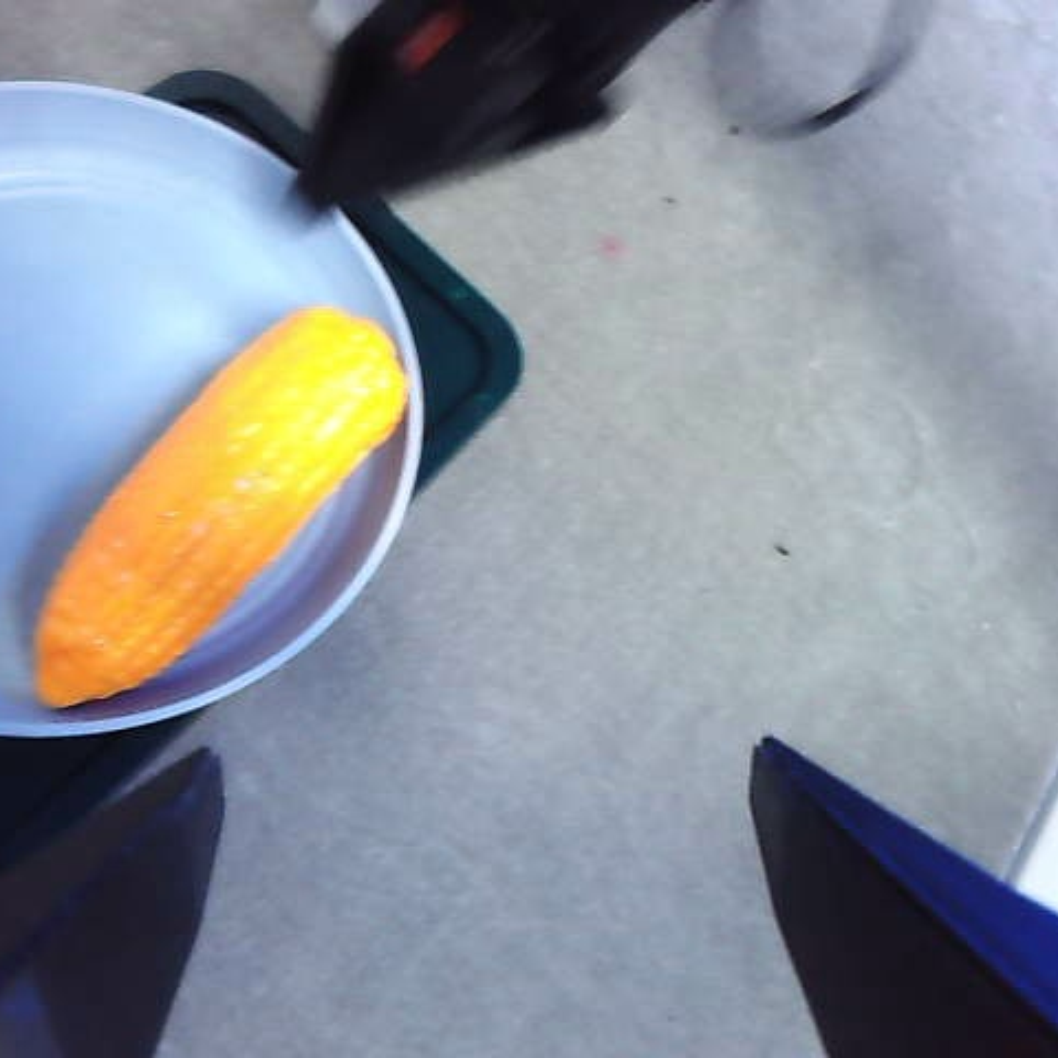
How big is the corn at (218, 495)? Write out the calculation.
Real span ≈ 13.9 cm
Opposite edges: (38, 691), (376, 325)
Span in the image = sqrt((376 - 38)^2 + (691 - 325)^2) = 498 px
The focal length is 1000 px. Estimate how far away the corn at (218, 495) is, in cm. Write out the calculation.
Distance from the camera = focal length * real span / span in the image = 1000 * 13.9 / 498 = 27.9 cm
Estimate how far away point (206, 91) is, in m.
0.365
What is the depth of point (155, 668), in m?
0.267
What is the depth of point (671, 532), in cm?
35.9
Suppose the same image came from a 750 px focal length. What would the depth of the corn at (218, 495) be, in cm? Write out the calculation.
Distance from the camera = focal length * real span / span in the image = 750 * 13.9 / 498 = 20.9 cm
